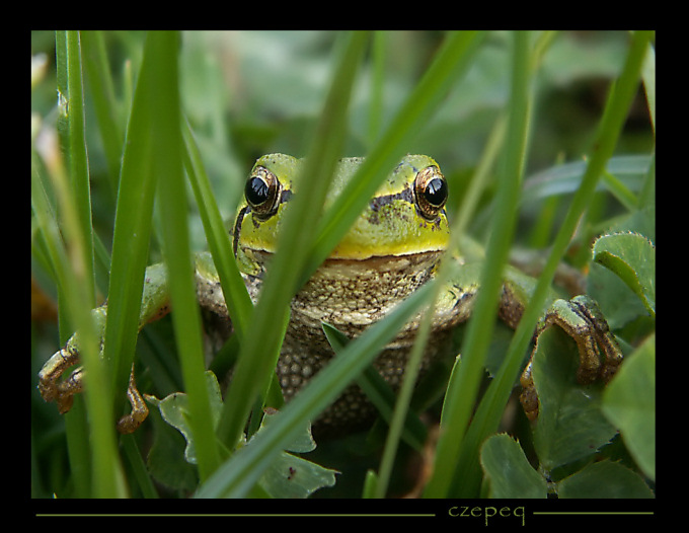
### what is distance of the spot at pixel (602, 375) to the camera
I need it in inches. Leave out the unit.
3.4

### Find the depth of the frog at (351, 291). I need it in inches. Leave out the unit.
3.6

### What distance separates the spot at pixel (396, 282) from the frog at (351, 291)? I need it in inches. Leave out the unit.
0.2

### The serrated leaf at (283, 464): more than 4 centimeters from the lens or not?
yes

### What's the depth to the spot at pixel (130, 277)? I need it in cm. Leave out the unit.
7.8

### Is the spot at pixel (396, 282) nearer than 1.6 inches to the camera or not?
no

